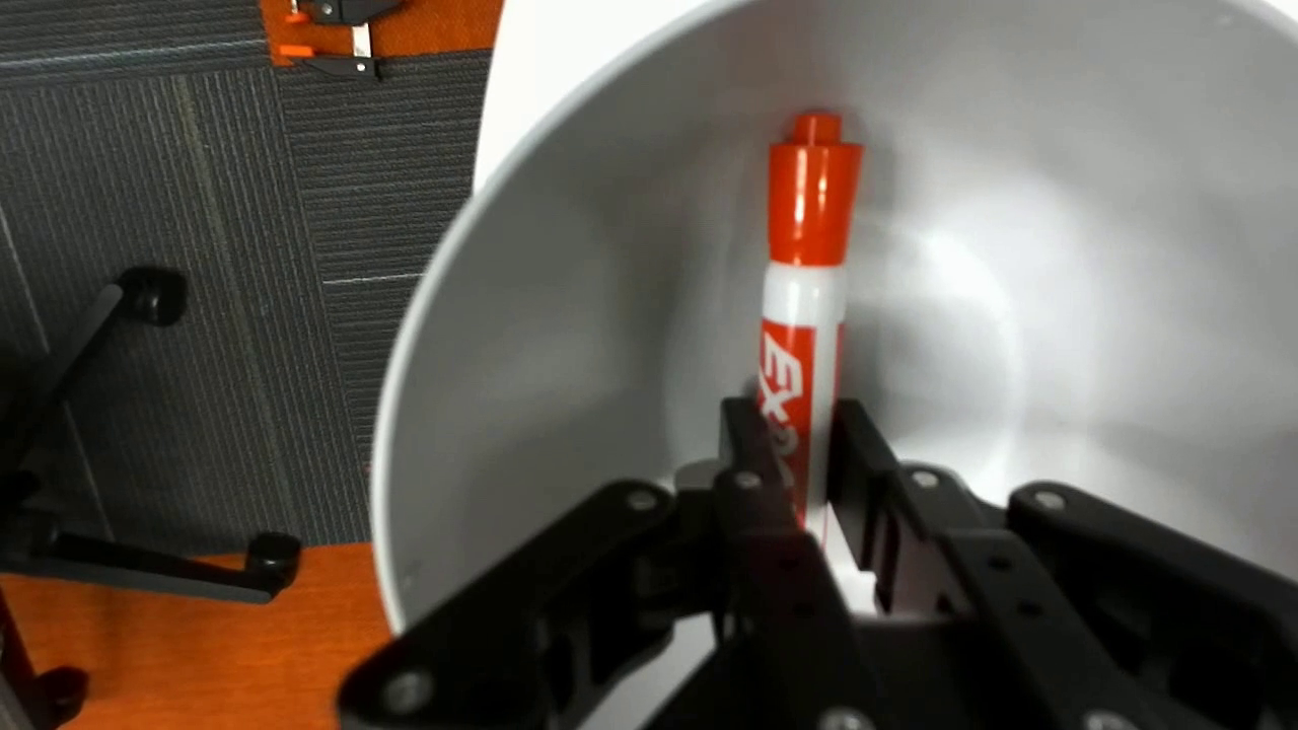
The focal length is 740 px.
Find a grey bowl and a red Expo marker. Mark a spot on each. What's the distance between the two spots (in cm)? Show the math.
Grey bowl: pixel (536, 356), depth ≈ 13.4 cm
Red Expo marker: pixel (805, 299), depth ≈ 14.6 cm
Difference across the image ≈ 5.2 cm
Depth difference = 14.6 - 13.4 = 1.2 cm
Straight-line distance = √(difference across the image² + depth difference²) = √(5.2² + 1.2²) = 5.3 cm
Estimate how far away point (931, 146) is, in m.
0.147
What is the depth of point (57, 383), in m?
0.850
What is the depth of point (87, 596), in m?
1.011
